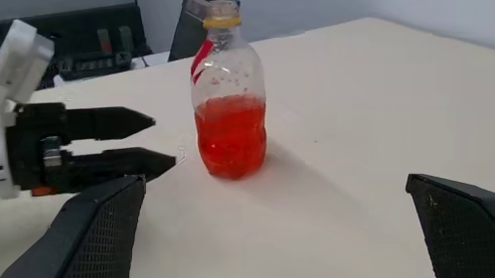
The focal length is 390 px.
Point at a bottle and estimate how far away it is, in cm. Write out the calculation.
Location: (229, 98)
Endpoints: (218, 0), (237, 179)
Size in pixels = √((237 − 218)² + (179 − 0)²) = 180 px
Real size ≈ 16.7 cm
Distance = focal length × real size ÷ size in pixels = 390 × 16.7 ÷ 180 = 36.2 cm
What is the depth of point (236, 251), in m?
0.307
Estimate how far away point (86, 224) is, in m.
0.069
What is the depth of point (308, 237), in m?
0.314
